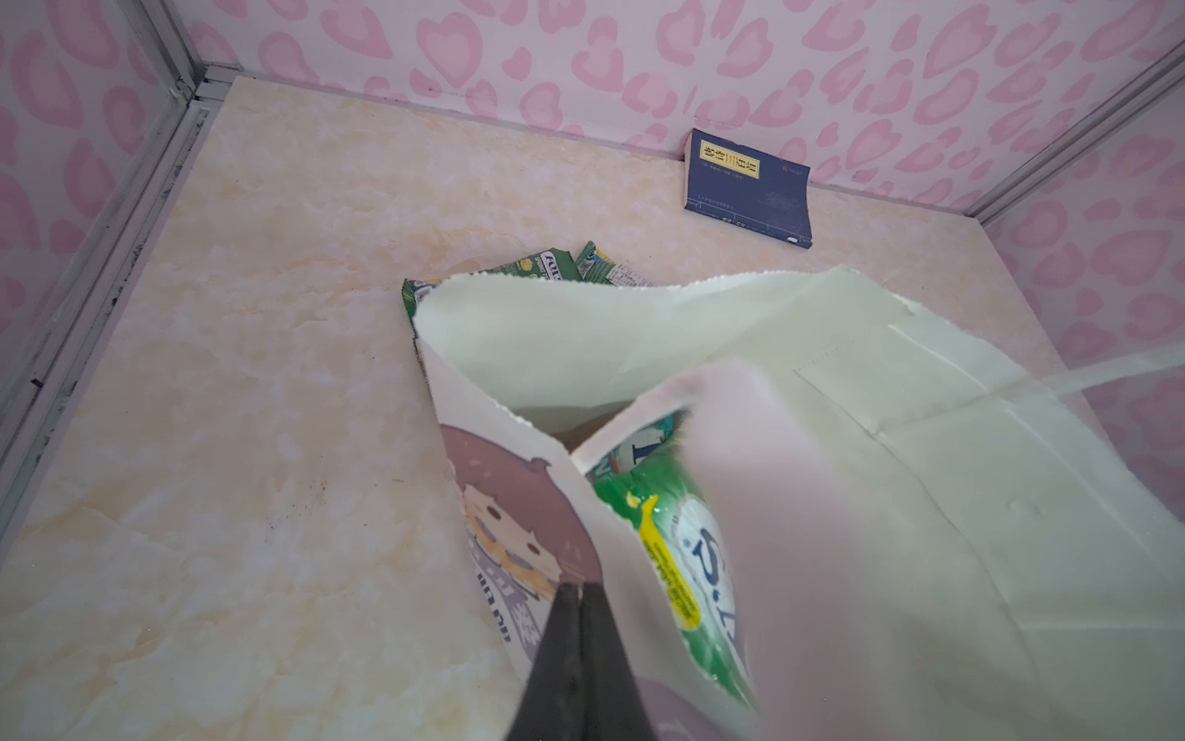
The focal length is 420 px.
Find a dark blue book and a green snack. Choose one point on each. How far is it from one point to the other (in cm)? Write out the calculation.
Dark blue book: at (742, 186), depth ≈ 57.1 cm
Green snack: at (652, 495), depth ≈ 12.9 cm
Offset across the image ≈ 34.1 cm
Depth offset = 57.1 − 12.9 = 44.2 cm
Straight-line distance = √(offset across the image² + depth offset²) = √(34.1² + 44.2²) = 55.8 cm
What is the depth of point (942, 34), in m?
0.505
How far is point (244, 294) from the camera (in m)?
0.359
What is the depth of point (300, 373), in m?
0.342
